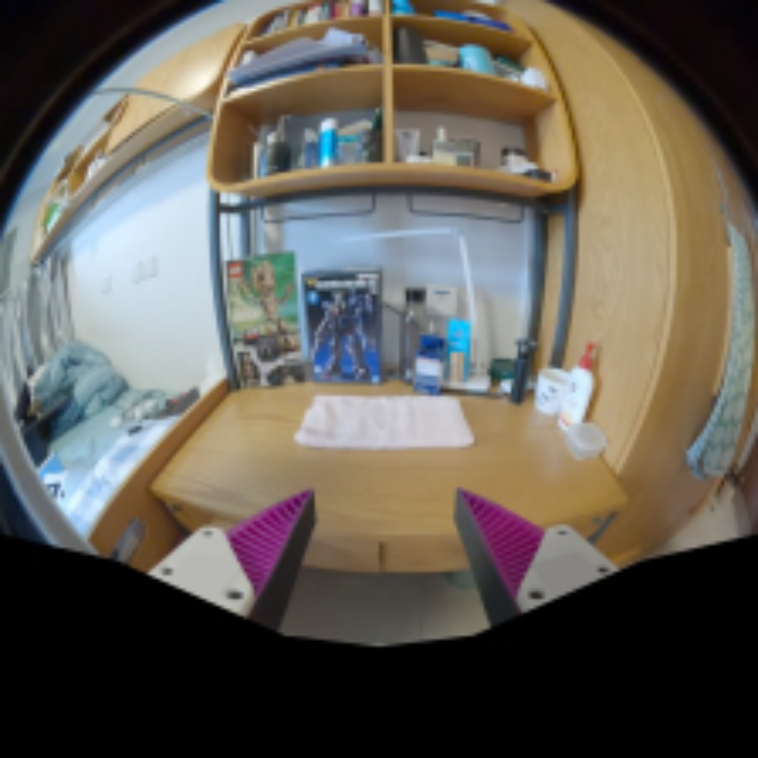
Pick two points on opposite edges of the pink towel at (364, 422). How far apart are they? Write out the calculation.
True size ≈ 34.5 cm
Edges: (306, 422), (465, 422)
Size in pixels = 465 - 306 = 159 px
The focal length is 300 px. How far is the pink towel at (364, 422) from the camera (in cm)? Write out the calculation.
Distance = focal length × true size / size in pixels = 300 × 34.5 / 159 = 65.1 cm
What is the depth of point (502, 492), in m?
0.44
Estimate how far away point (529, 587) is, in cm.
6.3
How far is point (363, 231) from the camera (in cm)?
79.3
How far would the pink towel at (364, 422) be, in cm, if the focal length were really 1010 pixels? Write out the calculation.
Distance = focal length × true size / size in pixels = 1010 × 34.5 / 159 = 219.2 cm
